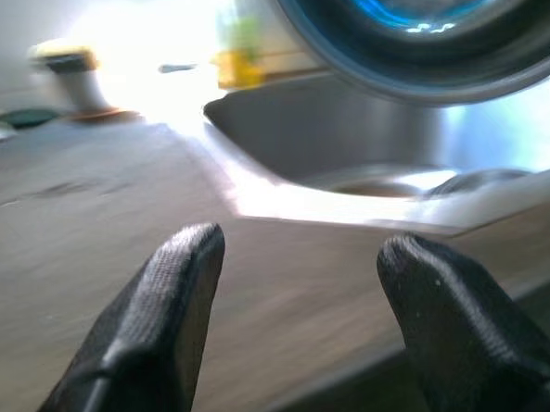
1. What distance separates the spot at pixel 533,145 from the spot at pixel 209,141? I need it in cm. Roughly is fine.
45 cm
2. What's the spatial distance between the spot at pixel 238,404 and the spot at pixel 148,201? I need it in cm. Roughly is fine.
15 cm
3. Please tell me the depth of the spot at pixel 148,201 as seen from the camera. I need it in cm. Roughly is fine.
22 cm
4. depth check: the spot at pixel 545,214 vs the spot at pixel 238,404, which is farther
The spot at pixel 545,214
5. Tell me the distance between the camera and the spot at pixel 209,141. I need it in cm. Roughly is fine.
33 cm
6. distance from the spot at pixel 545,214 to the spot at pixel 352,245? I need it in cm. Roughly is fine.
9 cm
